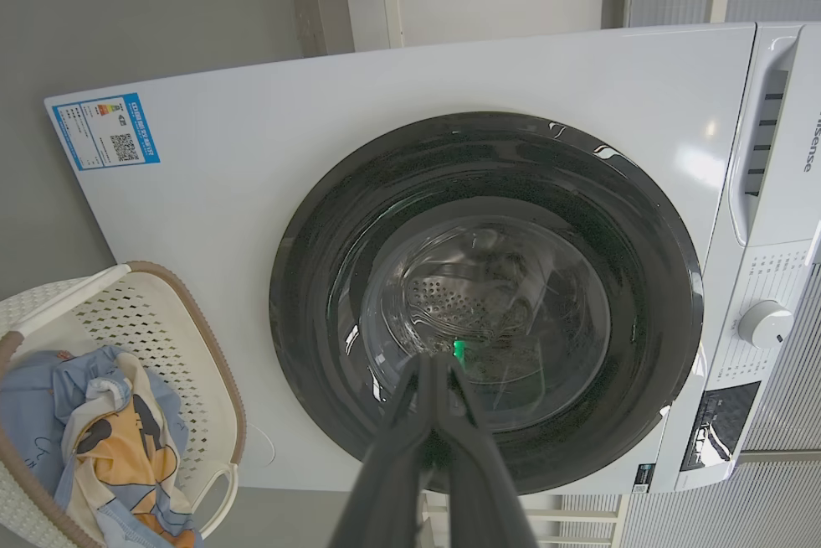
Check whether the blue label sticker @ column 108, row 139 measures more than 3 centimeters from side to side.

Yes

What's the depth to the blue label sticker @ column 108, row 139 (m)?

About 0.411 meters

